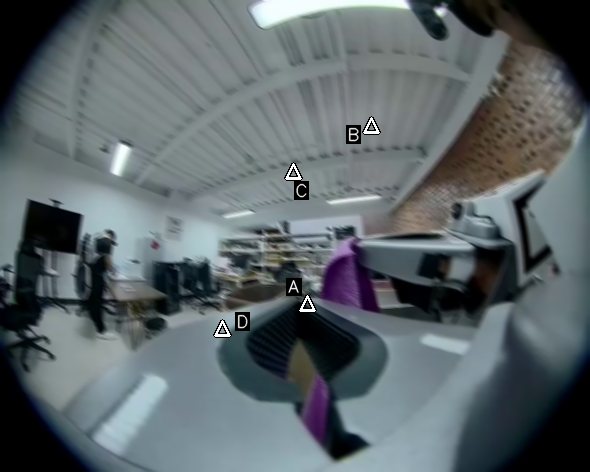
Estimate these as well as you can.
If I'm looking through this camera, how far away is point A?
Approx. 0.08 m.
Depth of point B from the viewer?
Approx. 2.03 m.
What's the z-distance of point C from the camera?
Approx. 3.04 m.
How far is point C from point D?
Approx. 3.28 m.
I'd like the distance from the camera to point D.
Approx. 0.05 m.
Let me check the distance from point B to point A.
Approx. 3.05 m.
